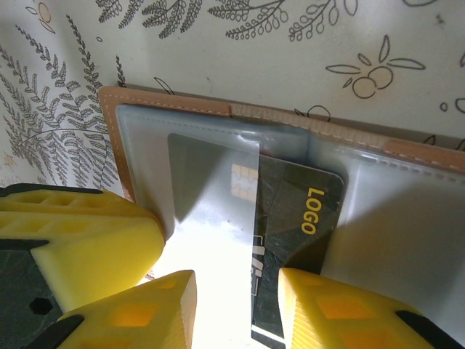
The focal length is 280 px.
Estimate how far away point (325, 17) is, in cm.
6.3
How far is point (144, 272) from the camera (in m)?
0.10
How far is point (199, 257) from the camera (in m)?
0.12
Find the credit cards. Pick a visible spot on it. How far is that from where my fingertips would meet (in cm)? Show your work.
Where the fingertips would meet: pixel (238, 282), depth ≈ 9.3 cm
Credit cards: pixel (298, 211), depth ≈ 8.3 cm
Forward = object depth - fingertip depth = 8.3 - 9.3 = -1.0 cm
Right of the fingertips ≈ 1.7 cm
Down from the fingertips ≈ -2.5 cm
Total distance = sqrt(forward^2 + right^2 + down^2) = sqrt((-1.0)^2 + 1.7^2 + (-2.5)^2) = 3.2 cm
